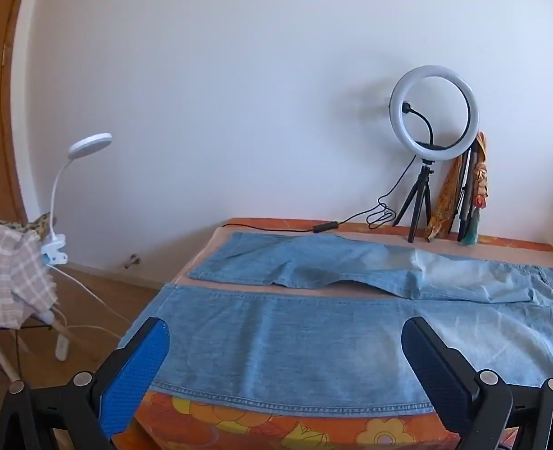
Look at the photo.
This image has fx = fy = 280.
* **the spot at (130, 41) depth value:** 0.720m
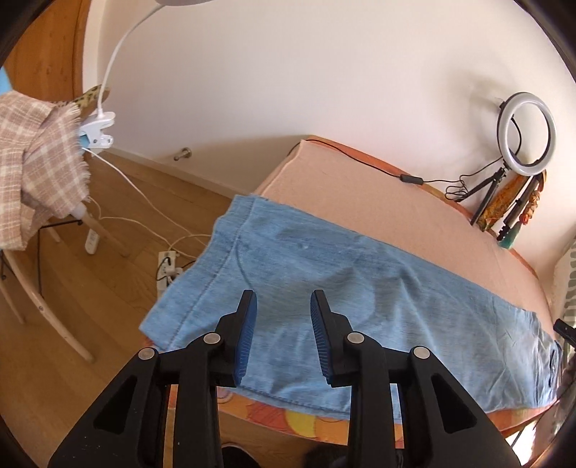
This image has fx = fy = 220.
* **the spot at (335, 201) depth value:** 0.375m
